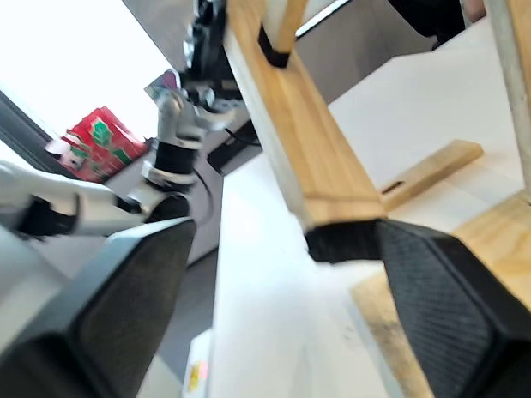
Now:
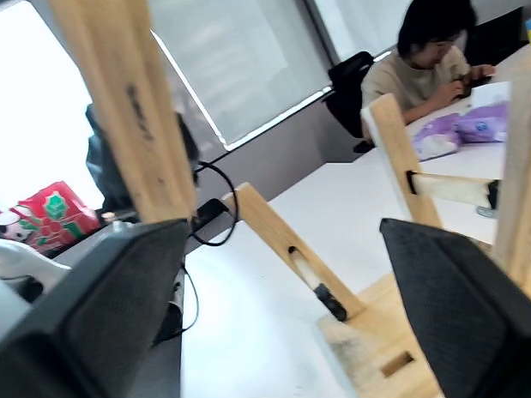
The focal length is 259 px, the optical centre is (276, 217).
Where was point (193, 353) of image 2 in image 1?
[236, 282]
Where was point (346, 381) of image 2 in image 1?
hidden
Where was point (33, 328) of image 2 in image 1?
on the gripper
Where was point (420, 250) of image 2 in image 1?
on the gripper
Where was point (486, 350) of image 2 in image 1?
on the gripper
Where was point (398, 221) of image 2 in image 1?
on the gripper
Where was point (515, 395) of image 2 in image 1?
on the gripper
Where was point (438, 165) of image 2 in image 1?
out of view
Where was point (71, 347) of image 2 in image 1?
on the gripper
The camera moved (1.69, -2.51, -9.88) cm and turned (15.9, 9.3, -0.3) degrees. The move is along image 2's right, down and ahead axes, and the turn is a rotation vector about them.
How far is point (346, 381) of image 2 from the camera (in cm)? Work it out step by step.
Same point in image 1: hidden, so can't triangulate
Depth by eye ≈ 29.2 cm
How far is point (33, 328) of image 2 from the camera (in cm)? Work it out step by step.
Same point in image 1: it moves with the camera, so can't triangulate
Depth by eye ≈ 4.5 cm
